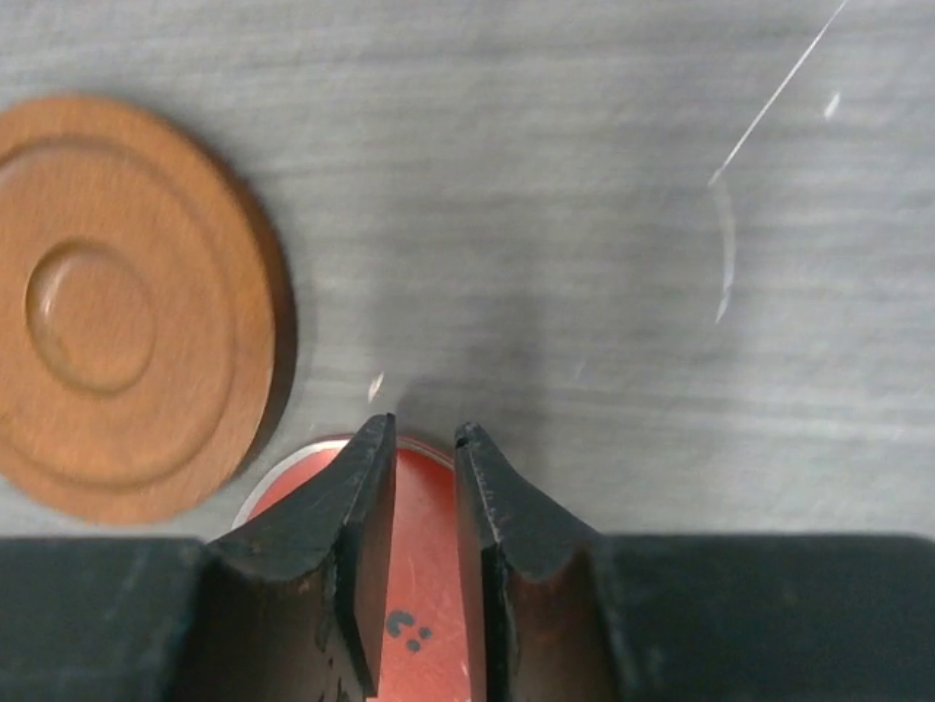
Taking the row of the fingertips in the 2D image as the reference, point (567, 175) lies above it.
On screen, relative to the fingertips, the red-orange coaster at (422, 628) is lower.
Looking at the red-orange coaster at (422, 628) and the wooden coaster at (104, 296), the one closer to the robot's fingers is the red-orange coaster.
